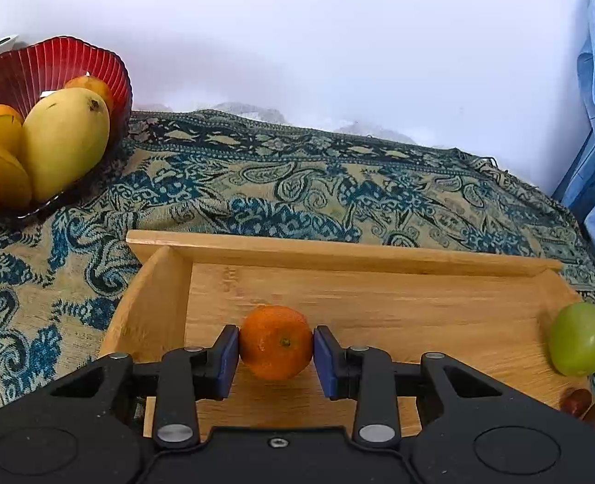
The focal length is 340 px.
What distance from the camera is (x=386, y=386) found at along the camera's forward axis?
7.9 cm

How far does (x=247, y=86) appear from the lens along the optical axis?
43.3 cm

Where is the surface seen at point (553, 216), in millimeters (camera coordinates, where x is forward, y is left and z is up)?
(385, -360, 38)

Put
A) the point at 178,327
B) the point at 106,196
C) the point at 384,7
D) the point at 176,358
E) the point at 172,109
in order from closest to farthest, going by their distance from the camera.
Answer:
the point at 176,358, the point at 178,327, the point at 106,196, the point at 384,7, the point at 172,109

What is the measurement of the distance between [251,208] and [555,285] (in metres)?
0.28

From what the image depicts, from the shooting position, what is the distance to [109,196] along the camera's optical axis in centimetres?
25.6

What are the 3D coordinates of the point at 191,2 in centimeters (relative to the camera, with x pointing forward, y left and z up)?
(34.5, 12.9, 30.5)

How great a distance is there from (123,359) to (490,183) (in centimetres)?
47.0

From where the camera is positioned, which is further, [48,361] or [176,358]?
[48,361]

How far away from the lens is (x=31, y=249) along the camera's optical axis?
0.21 m

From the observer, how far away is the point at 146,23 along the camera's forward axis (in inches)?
13.94

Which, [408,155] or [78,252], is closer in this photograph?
[78,252]

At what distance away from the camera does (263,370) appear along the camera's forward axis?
0.447 ft

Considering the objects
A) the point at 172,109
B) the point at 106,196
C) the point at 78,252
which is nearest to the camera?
the point at 78,252

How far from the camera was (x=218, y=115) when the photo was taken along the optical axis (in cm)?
39.0

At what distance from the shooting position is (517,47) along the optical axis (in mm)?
392

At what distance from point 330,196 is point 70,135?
219 mm

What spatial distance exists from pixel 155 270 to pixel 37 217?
5.88 inches

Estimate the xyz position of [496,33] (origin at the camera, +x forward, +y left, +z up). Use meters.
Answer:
(0.380, -0.302, 0.311)

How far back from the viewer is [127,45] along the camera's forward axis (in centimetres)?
37.0

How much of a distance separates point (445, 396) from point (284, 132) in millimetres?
374

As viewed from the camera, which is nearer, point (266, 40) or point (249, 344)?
point (249, 344)
